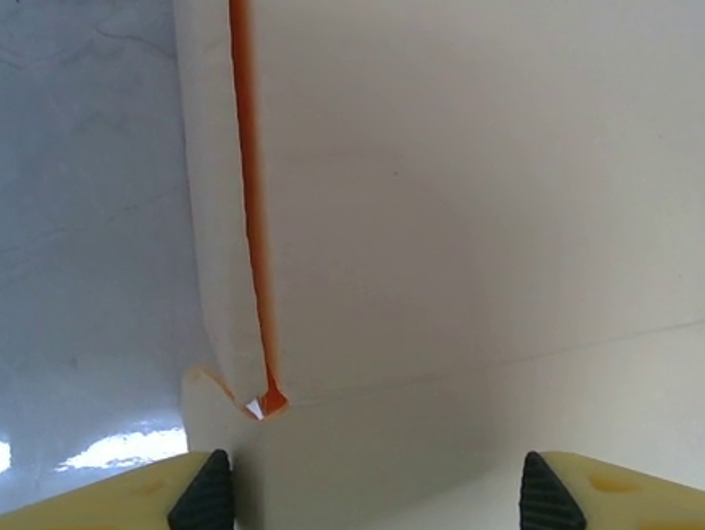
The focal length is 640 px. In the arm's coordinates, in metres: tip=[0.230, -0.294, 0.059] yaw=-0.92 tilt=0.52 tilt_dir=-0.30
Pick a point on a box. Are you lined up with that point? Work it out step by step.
Box: at (510, 145)
Spot straight below the gripper: (326, 430)
Error right in the image: about 0.043 m
Error up in the image: about 0.048 m
Image right, in the arm's axes = (cos(yaw), sin(yaw)) = (cos(-0.92), sin(-0.92)) = (0.606, -0.796)
Image up, in the arm's axes = (-sin(yaw), cos(yaw)) = (0.796, 0.606)
Move = error right * image right + error up * image up = 0.043 * (0.606, -0.796) + 0.048 * (0.796, 0.606) = (0.064, -0.005) m
Goal = tip + move = (0.230, -0.294) + (0.064, -0.005) = (0.294, -0.299) m
Length of the move = sqrt(0.064^2 + (-0.005)^2) = 0.064 m
Lined up (within 0.02 m)? 0.064 >= 0.02, so no
